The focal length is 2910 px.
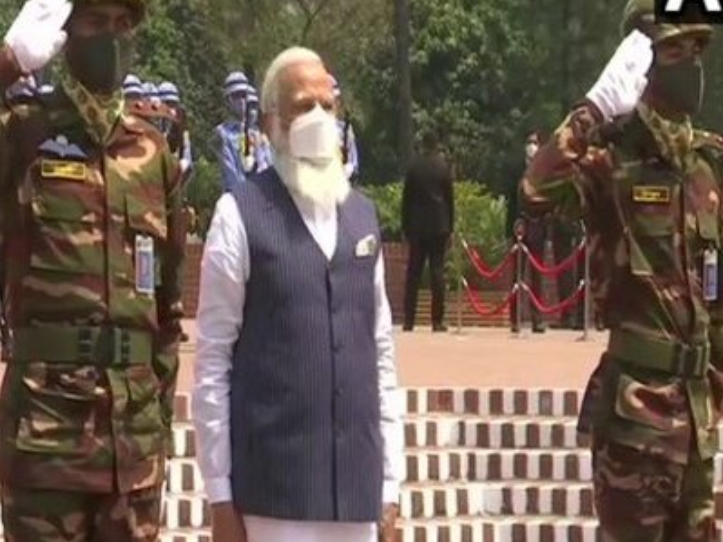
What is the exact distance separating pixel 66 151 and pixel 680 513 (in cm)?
197

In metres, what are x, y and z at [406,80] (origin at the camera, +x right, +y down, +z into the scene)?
(0.60, -2.54, 38.84)

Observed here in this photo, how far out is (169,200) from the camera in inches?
267

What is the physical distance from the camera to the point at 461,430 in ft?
46.9

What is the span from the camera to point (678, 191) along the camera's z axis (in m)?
7.58

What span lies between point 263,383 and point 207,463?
216 millimetres

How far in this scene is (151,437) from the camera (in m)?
6.61

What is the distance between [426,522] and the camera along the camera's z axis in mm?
13133

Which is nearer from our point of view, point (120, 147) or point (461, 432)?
point (120, 147)

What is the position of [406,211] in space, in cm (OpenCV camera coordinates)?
(39, -51, 2484)

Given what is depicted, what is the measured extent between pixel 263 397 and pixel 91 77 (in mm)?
849

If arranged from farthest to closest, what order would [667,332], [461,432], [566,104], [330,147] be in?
[566,104]
[461,432]
[667,332]
[330,147]

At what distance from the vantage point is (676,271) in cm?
756

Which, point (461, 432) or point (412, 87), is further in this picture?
point (412, 87)

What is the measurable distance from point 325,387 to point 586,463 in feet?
24.6

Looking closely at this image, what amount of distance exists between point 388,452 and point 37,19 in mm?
1258

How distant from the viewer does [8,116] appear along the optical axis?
260 inches

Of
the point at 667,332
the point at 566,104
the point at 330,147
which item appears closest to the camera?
the point at 330,147

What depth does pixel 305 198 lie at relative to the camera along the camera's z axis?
6.41m

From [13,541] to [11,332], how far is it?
0.49 metres

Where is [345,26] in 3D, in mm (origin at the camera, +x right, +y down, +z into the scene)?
(-334, -5009, 59564)

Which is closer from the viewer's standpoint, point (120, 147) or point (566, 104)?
point (120, 147)

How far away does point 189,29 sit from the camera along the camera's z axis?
5336 cm
